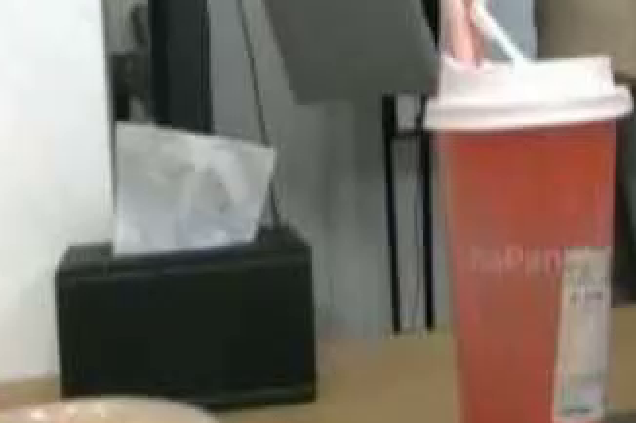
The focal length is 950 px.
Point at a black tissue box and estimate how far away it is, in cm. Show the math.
Position in the image: (194, 326)
Edge pixels: (60, 331), (313, 314)
Size in the image = √((313 - 60)² + (331 - 314)²) = 254 px
Actual size ≈ 19.1 cm
Distance = focal length × actual size / size in the image = 950 × 19.1 / 254 = 71.4 cm
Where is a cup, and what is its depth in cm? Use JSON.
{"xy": [525, 127], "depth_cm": 38.9}
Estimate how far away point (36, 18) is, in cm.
84.4
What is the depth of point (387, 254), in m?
2.83
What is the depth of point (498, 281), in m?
0.41
